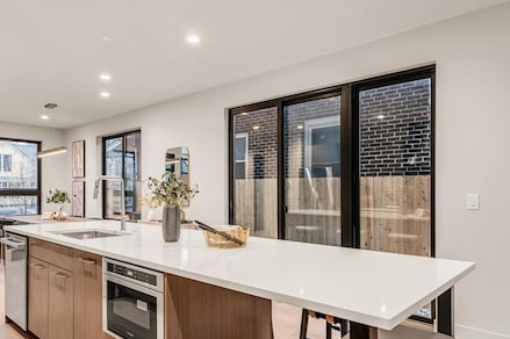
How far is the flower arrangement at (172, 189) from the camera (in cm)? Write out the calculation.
Edge pixels: (147, 187), (199, 191)
Actual size ~ 32.2 cm
Size in pixels = sqrt((199 - 147)**2 + (191 - 187)**2) = 52 px
Focal length ~ 370 px
Depth = focal length * actual size / size in pixels = 370 * 32.2 / 52 = 229.1 cm
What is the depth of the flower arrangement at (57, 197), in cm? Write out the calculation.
Edge pixels: (45, 198), (70, 199)
Actual size ~ 38.1 cm
Size in pixels = sqrt((70 - 45)**2 + (199 - 198)**2) = 25 px
Depth = focal length * actual size / size in pixels = 370 * 38.1 / 25 = 563.9 cm
